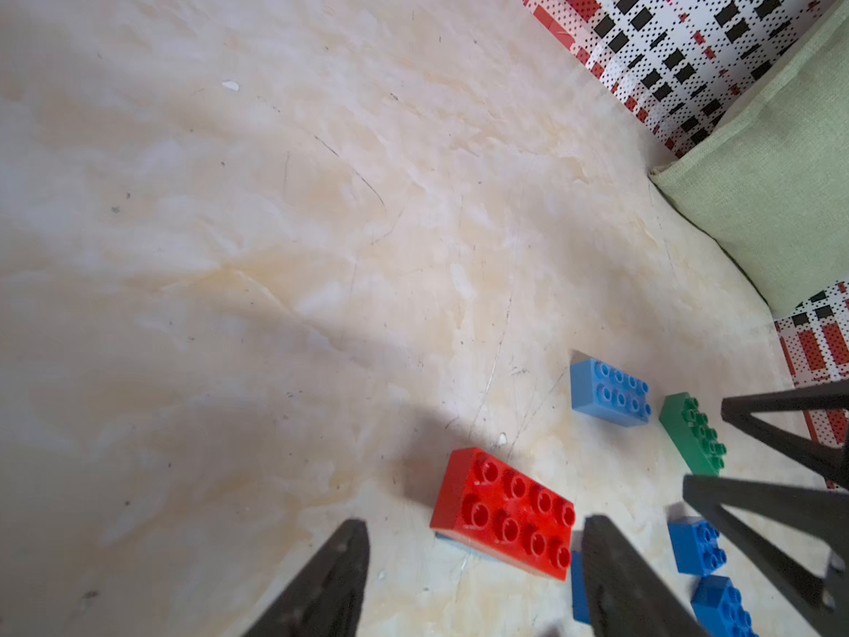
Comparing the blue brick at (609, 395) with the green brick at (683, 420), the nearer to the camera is the blue brick.
